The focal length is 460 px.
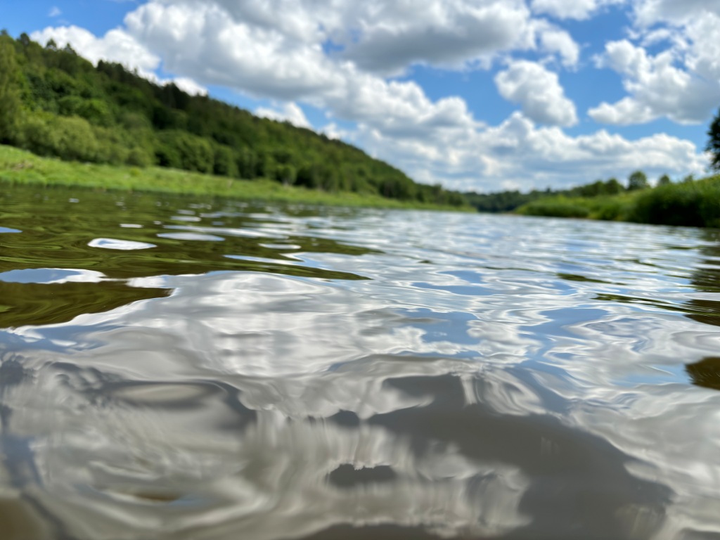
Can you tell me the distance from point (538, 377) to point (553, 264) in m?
3.75

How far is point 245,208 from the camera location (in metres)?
16.9

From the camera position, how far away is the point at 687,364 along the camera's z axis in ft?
5.48

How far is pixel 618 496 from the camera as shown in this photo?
0.93m

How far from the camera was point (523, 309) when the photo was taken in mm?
2494

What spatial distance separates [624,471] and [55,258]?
11.1ft

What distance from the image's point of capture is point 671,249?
751 centimetres

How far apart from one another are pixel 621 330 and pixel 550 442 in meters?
1.23

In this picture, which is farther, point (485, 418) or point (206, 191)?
point (206, 191)

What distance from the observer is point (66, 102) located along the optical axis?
3029 inches

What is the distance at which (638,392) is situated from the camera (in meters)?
1.39

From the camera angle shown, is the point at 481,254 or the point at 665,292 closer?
the point at 665,292

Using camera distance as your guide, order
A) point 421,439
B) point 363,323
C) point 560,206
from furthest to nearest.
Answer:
point 560,206
point 363,323
point 421,439

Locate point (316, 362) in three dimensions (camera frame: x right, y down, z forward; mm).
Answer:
(-143, 302, 1515)

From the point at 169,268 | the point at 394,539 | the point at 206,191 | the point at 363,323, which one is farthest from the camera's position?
the point at 206,191

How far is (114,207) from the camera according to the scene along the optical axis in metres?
10.3

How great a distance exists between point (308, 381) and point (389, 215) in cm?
2321

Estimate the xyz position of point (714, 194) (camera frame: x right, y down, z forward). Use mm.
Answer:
(12391, -2640, 16219)

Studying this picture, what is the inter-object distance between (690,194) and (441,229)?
13.1m

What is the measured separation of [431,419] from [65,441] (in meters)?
0.84

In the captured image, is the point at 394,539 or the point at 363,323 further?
the point at 363,323

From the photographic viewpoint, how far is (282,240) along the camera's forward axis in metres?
5.79

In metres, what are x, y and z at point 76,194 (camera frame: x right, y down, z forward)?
(-9.91, -2.65, 16.27)
